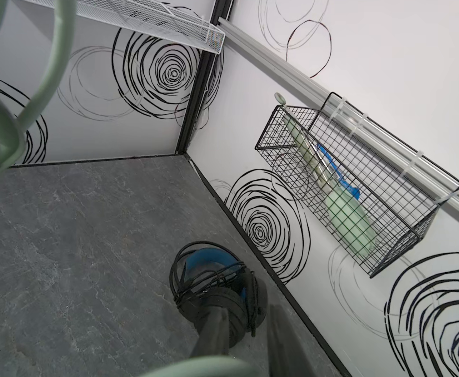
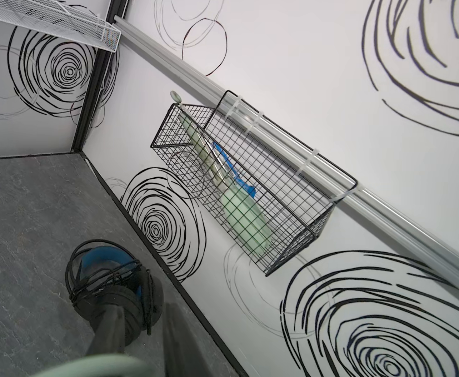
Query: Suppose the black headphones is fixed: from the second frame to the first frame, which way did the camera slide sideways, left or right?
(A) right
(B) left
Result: (B) left
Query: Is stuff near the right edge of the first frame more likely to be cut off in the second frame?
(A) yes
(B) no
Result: (B) no
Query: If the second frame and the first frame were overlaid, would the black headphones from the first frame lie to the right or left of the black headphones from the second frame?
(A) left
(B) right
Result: (B) right
